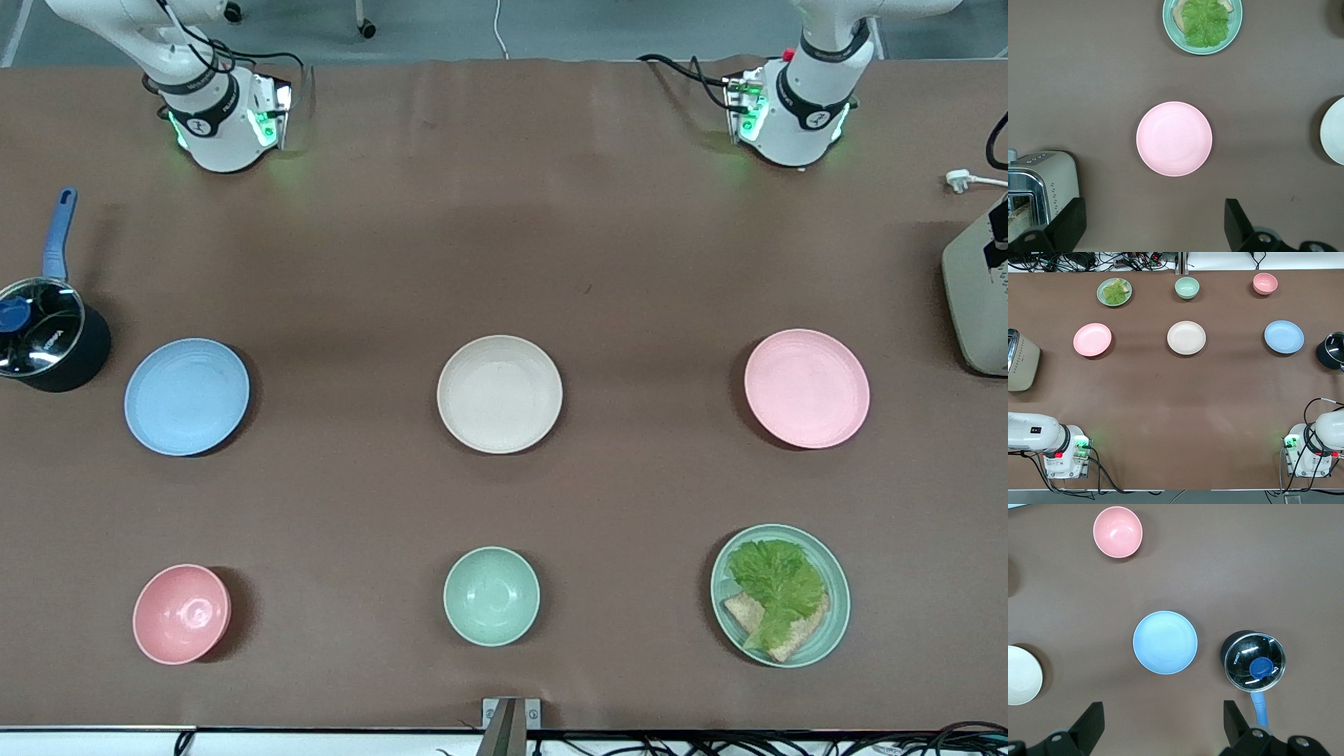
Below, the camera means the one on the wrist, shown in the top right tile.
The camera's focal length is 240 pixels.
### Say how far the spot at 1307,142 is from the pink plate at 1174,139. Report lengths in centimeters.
37 centimeters

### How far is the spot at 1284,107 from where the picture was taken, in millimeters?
640 millimeters

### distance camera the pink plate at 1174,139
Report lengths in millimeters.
642 millimeters

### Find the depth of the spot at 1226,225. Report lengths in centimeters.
15 centimeters

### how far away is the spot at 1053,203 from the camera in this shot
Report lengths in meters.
0.50 meters

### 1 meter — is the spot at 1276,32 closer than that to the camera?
yes

